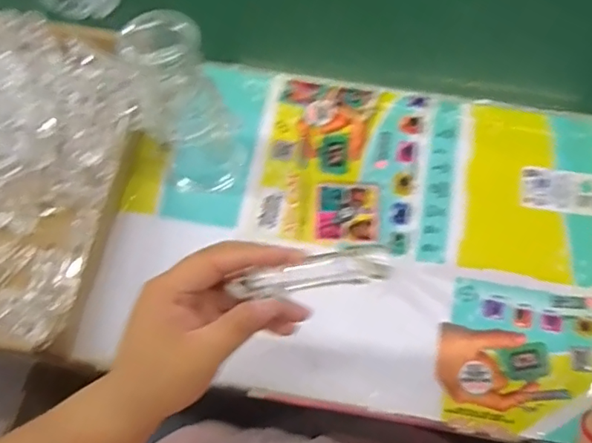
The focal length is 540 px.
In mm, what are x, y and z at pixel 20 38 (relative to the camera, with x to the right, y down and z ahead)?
(-264, -174, 553)

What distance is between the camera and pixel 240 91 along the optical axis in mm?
586

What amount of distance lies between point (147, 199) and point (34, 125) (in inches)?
4.76

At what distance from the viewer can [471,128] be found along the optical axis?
0.560 metres

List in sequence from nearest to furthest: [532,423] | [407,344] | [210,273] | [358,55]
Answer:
[210,273] < [532,423] < [407,344] < [358,55]

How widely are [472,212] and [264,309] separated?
28.7cm

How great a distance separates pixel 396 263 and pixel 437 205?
0.077 meters

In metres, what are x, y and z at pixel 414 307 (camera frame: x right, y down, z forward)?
(0.112, 0.082, 0.501)

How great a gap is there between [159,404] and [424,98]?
16.40 inches

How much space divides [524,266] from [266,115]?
11.84 inches

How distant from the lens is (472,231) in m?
0.511

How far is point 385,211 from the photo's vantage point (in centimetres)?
53.2

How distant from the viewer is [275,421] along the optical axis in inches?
23.01

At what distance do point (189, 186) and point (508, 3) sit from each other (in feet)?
2.134

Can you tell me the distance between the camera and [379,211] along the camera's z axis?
1.747ft

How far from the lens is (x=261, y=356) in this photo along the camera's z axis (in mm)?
501

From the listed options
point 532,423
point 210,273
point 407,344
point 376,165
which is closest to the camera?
point 210,273

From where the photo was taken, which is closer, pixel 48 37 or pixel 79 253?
pixel 79 253

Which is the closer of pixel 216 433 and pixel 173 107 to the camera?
pixel 173 107

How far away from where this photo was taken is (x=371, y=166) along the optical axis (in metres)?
0.553

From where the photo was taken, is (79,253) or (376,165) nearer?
(79,253)

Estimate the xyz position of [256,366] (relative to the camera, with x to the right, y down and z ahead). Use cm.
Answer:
(-3.6, 13.7, 50.1)

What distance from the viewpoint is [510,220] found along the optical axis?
0.518 m
